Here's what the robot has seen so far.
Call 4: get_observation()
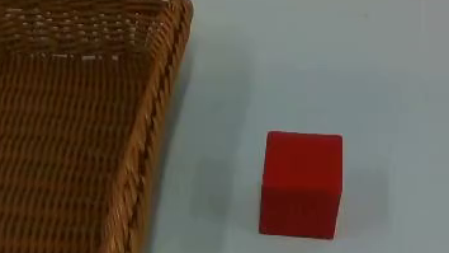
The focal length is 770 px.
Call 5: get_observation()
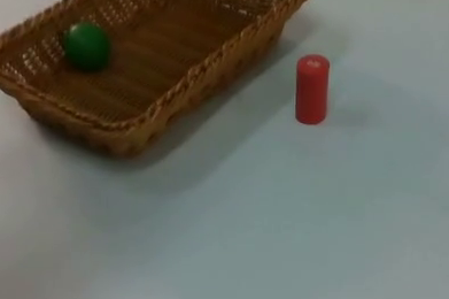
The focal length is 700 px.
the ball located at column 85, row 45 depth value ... 0.675 metres
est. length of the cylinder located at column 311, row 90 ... 0.067 metres
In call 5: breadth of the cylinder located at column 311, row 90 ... 0.029 metres
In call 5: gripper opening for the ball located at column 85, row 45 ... 0.044 metres
